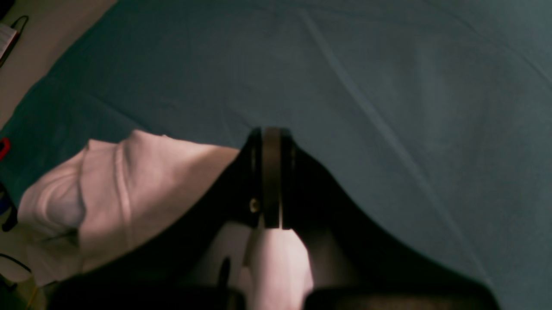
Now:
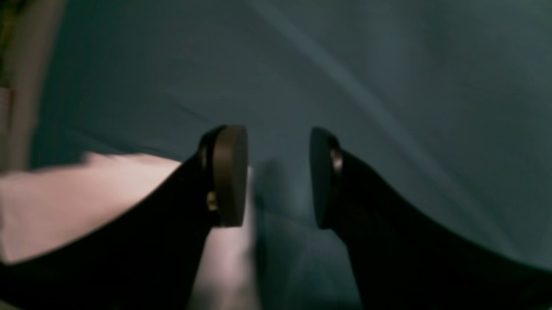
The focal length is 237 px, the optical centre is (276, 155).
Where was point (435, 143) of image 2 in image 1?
[461, 209]
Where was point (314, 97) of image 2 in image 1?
[376, 151]
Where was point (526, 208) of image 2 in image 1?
[513, 265]
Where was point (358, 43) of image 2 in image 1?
[417, 126]
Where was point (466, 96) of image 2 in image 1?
[485, 185]
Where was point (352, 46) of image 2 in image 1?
[412, 127]
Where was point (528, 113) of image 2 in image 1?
[520, 206]
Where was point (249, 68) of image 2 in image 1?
[323, 111]
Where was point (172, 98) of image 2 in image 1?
[237, 107]
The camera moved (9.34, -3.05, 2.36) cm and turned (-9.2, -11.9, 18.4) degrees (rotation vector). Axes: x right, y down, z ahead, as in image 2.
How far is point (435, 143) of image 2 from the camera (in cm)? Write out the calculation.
In image 1: (461, 209)
Lens distortion: small
With the camera's turn undone = (461, 209) rotated by (9.2, 11.9, -18.4) degrees = (559, 95)
Parallax in x = 559 - 435 = 124 px
Pixels from centre = 559 - 276 = 283 px
Depth = (focal length * move right - pixels from centre * move ahead) / parallax = (237 * 9.34 - 283 * 2.36) / 124 = (2213.58 - 667.88) / 124 = 1545.7 / 124 = 12.5 cm
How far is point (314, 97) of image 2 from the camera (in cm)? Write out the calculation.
In image 1: (376, 151)
Lens distortion: small
With the camera's turn undone = (376, 151) rotated by (9.2, 11.9, -18.4) degrees = (430, 65)
Parallax in x = 430 - 314 = 116 px
Pixels from centre = 430 - 276 = 154 px
Depth = (focal length * move right - pixels from centre * move ahead) / parallax = (237 * 9.34 - 154 * 2.36) / 116 = (2213.58 - 363.44) / 116 = 1850.14 / 116 = 15.9 cm
